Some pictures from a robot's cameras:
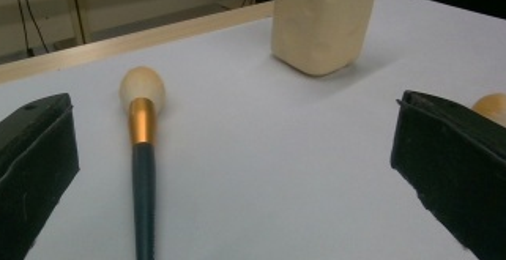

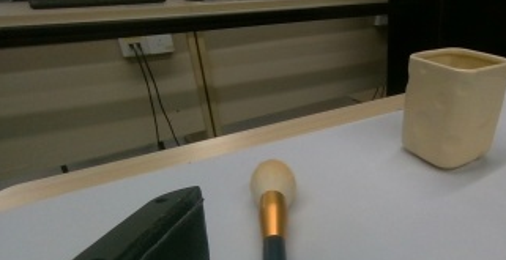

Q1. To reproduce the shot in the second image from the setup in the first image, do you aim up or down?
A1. Up.

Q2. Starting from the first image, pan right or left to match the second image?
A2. Left.

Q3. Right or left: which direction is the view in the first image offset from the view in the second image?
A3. Right.

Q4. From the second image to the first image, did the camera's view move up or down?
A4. Down.

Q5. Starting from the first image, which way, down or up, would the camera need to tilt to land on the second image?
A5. Up.

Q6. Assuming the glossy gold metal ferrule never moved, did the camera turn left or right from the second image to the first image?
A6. Right.

